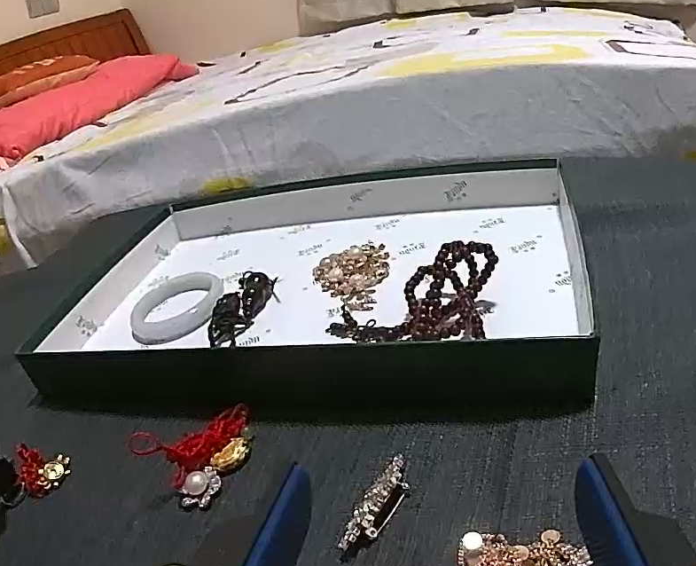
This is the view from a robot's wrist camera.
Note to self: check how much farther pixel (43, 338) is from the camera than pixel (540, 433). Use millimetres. 123
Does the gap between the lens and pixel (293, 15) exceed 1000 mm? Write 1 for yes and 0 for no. 1
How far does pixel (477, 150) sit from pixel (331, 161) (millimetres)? 169
